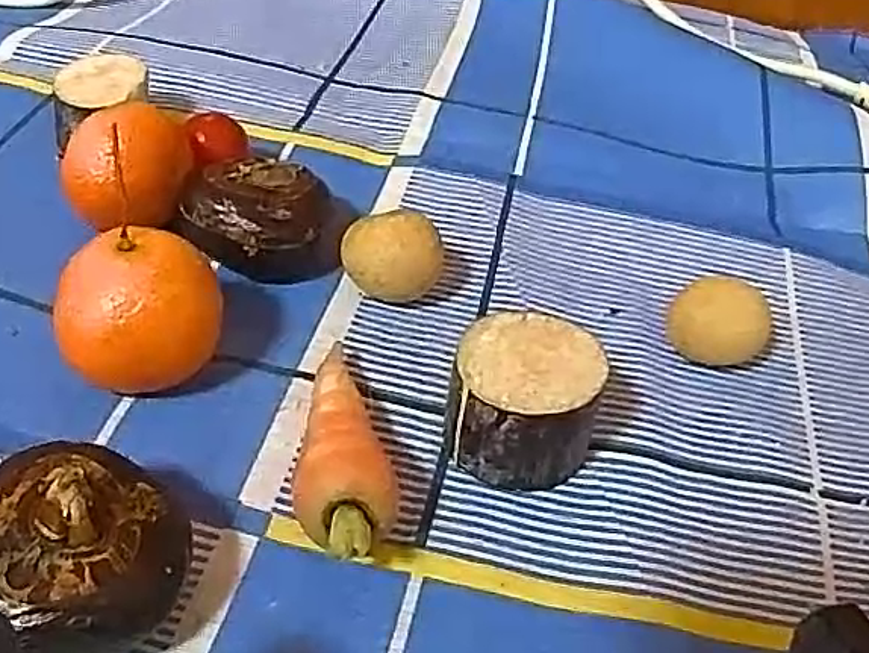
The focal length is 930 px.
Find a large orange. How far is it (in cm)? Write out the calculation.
Pixel: (140, 296)
Edge pixels: (137, 229), (137, 393)
Span in the image = 393 - 229 = 164 px
Actual span ≈ 3.8 cm
Distance from the camera = focal length × actual span / span in the image = 930 × 3.8 / 164 = 21.5 cm
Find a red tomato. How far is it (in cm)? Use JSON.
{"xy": [215, 140], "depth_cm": 27.5}
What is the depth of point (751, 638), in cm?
18.4
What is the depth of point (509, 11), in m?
0.406
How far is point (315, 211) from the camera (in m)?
0.259
